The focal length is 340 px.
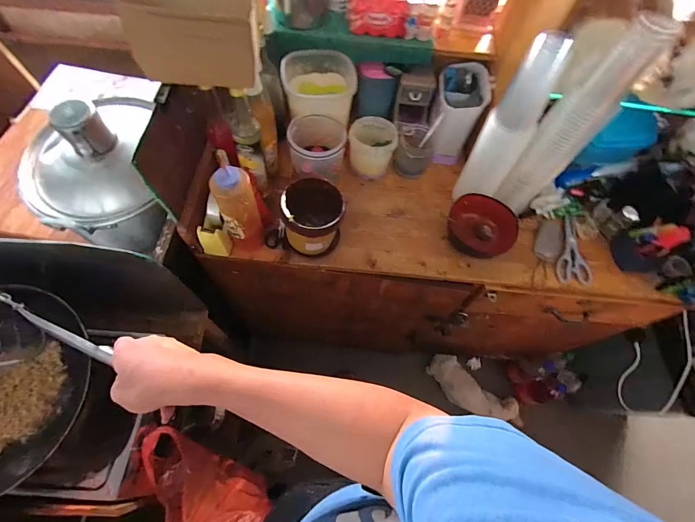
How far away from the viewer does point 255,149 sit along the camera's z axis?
27.11 inches

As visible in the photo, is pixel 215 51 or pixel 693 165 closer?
pixel 215 51

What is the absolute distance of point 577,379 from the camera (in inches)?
49.11

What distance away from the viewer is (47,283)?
732 millimetres

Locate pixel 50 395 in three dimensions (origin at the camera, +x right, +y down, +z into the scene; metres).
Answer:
(-0.522, 0.235, 0.590)

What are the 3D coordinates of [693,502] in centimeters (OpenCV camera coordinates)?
(141.1, 98.3, 137.2)

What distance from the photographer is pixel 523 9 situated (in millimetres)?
688

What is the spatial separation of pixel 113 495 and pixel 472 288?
798 mm

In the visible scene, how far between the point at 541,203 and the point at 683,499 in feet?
5.083

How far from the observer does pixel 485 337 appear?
1.441m

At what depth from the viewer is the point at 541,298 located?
80.6 cm

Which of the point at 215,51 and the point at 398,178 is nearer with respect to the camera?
the point at 215,51

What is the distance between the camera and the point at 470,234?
0.810 m

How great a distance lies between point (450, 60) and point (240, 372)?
87.8cm

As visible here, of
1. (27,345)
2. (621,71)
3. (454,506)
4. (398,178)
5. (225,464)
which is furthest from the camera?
(398,178)

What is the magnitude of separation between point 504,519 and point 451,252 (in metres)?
0.644

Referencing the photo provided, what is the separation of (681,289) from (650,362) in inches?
18.56

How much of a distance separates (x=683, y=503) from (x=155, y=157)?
2233 mm

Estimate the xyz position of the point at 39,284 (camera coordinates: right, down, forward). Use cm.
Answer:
(-65.1, 5.1, 71.0)

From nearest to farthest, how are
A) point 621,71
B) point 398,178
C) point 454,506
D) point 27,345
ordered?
1. point 454,506
2. point 621,71
3. point 27,345
4. point 398,178

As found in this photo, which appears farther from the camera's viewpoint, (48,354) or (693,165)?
(693,165)

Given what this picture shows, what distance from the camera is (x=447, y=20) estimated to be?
761 mm

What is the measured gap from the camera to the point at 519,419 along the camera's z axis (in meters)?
1.347
